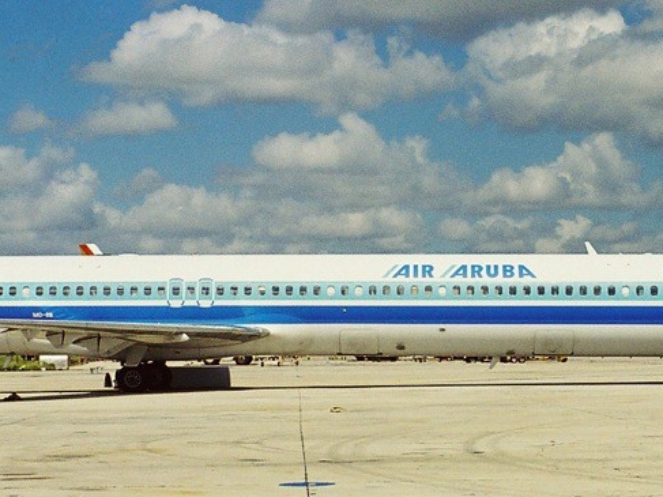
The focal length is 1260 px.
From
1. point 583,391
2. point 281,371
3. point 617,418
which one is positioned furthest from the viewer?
point 281,371

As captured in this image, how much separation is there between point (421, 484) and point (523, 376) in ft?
118

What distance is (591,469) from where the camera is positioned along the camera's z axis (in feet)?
56.8

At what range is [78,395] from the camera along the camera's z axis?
1418 inches

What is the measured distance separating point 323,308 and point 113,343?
6.27 metres

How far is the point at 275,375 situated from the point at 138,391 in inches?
620

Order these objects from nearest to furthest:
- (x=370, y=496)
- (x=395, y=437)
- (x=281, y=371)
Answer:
1. (x=370, y=496)
2. (x=395, y=437)
3. (x=281, y=371)

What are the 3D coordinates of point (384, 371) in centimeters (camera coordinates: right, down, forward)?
(244, 567, 5847)

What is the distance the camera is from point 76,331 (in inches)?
1362

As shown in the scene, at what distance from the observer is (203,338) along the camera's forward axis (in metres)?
36.4

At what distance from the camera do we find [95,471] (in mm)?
17058

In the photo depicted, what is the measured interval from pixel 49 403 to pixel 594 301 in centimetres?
1620

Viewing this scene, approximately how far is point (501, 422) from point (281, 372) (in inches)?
1298

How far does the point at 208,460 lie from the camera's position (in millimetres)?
18296

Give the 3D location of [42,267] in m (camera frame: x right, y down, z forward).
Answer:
(-8.78, 0.56, 37.71)

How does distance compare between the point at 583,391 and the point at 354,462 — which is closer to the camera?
the point at 354,462

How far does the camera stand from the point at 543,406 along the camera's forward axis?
95.9 feet

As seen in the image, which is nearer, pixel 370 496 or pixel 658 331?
pixel 370 496

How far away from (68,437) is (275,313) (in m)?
15.5

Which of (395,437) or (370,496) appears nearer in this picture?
(370,496)

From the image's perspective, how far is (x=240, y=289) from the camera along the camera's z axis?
3749 cm

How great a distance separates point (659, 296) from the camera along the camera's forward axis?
3804cm

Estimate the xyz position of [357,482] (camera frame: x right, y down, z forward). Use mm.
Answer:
(327, 2936, 15748)
